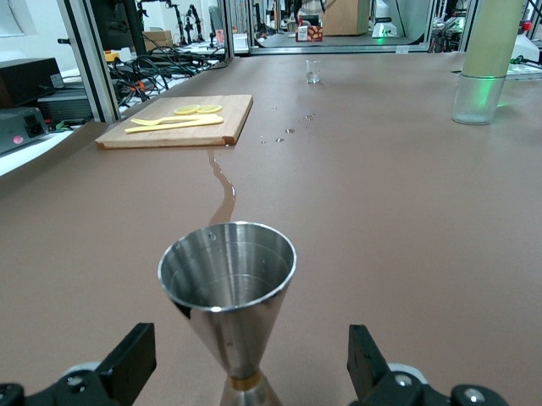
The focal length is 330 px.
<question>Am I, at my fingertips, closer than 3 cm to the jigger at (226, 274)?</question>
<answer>no</answer>
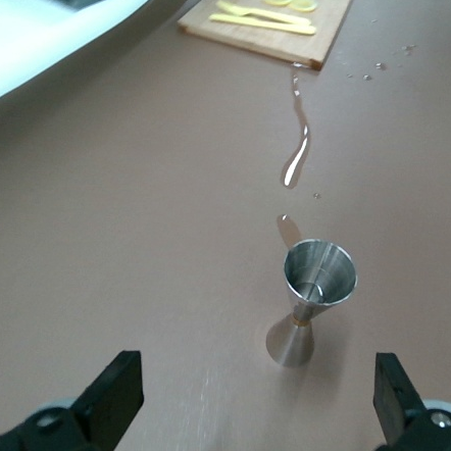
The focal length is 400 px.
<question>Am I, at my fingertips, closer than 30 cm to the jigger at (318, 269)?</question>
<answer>yes</answer>
